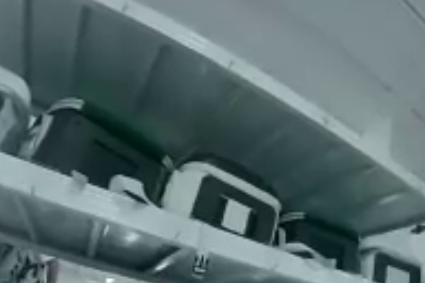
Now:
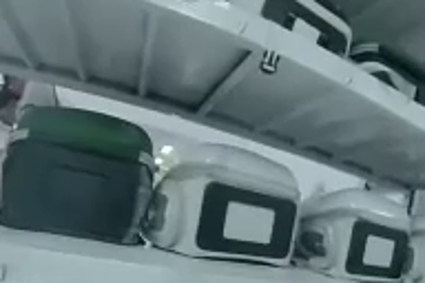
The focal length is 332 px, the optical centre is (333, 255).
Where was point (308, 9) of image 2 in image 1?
[239, 189]
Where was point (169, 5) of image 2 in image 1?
[110, 217]
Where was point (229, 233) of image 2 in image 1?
out of view
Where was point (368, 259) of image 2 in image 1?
out of view
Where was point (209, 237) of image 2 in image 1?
out of view
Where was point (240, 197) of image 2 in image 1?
out of view
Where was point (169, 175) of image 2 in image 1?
out of view
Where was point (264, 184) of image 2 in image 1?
out of view
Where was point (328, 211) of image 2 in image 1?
out of view
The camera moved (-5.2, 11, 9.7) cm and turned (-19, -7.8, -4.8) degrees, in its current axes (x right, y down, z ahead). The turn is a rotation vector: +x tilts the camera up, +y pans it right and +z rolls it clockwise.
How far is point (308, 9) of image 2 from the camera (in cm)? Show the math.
Match in image 1: (239, 189)
Lens distortion: too large to triangulate
Depth ≈ 66.0 cm
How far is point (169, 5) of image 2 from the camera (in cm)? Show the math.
Match in image 1: (110, 217)
Lens distortion: too large to triangulate
Depth ≈ 39.0 cm
